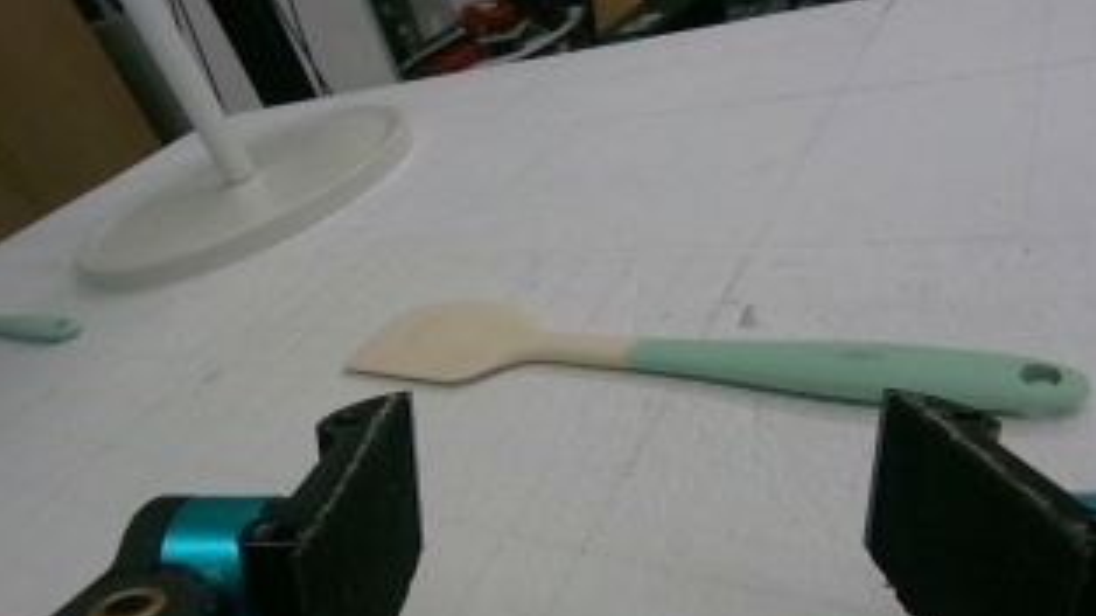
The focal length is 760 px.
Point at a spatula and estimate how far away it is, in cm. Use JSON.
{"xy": [449, 341], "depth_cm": 25.0}
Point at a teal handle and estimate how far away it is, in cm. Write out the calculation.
Position in the image: (992, 383)
Opposite edges: (628, 354), (1086, 388)
Size in pixels = sqrt((1086 - 628)^2 + (388 - 354)^2) = 459 px
Real size: about 10.5 cm
Distance from the camera = focal length * real size / size in pixels = 760 * 10.5 / 459 = 17.4 cm
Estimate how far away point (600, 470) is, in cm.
18.4
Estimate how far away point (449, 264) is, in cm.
30.1
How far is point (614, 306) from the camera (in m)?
0.24
